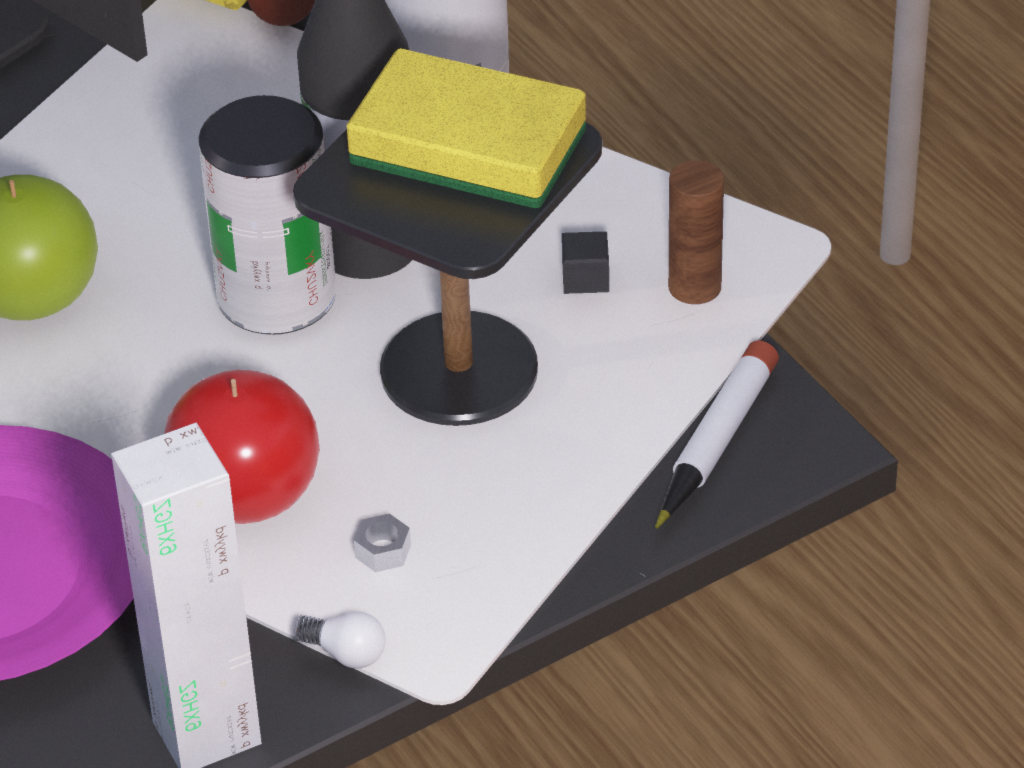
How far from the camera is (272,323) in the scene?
1.846 m

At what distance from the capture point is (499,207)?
1.703 metres

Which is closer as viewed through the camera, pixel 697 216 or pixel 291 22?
pixel 697 216

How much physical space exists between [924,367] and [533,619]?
1.330 meters

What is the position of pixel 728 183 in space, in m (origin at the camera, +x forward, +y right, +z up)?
(3.165, 0.202, 0.187)

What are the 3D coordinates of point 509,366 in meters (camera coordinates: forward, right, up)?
(1.823, -0.001, 0.009)

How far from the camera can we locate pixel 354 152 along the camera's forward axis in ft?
5.649

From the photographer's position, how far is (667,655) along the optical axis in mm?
2751

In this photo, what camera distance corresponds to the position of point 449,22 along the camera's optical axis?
1896 mm

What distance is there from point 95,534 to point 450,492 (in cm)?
18.5

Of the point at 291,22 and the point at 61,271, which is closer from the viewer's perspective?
the point at 61,271

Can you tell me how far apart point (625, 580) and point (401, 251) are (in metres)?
0.204

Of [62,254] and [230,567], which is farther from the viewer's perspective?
[62,254]

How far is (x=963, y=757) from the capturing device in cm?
266.7

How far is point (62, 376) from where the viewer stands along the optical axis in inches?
72.36

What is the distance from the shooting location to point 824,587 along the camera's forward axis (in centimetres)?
279.9
